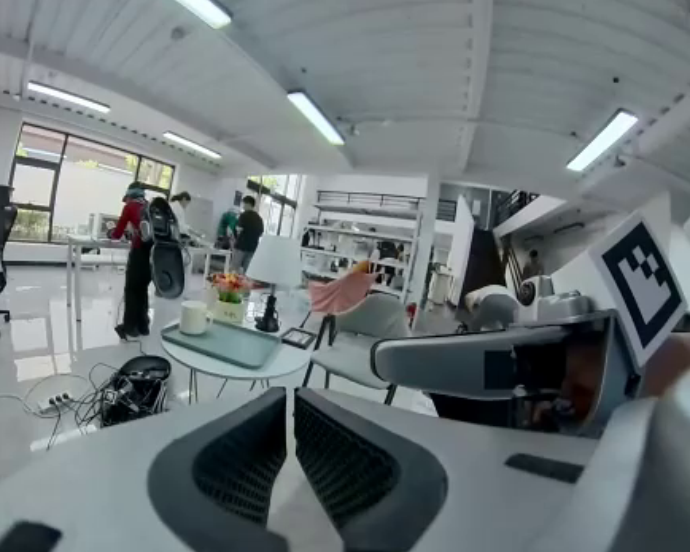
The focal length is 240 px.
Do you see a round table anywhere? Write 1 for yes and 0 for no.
1
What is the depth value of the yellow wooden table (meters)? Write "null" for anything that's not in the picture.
null
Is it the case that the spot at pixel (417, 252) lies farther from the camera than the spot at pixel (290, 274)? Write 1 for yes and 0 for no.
1
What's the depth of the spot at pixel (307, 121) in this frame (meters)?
~3.14 meters
